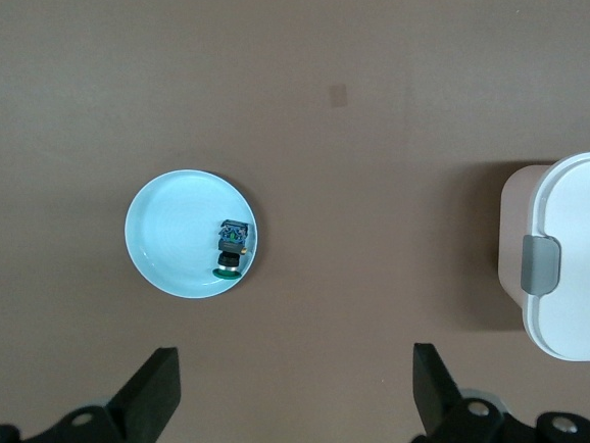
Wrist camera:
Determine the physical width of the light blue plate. Around 183 mm.
